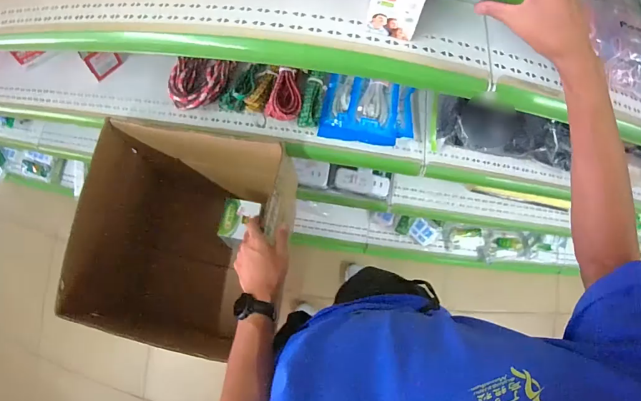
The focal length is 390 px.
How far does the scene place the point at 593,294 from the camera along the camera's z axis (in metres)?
0.296

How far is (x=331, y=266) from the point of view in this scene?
176.7 cm

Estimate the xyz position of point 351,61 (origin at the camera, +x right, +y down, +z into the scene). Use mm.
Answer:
(39, -174, 460)

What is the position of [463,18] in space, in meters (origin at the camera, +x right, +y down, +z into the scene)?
(0.208, -0.265, 0.489)

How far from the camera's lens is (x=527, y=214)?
118.7 cm

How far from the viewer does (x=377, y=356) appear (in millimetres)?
344

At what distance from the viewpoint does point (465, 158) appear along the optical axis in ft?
2.625

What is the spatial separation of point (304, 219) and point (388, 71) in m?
1.019

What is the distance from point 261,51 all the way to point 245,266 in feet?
1.082

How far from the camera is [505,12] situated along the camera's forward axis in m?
0.324

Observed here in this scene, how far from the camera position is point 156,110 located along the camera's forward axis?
795mm

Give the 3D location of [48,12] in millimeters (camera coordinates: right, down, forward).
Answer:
(-463, -302, 464)

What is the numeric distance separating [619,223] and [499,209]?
911 millimetres

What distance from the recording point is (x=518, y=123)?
0.725 m

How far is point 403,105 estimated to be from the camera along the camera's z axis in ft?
2.575
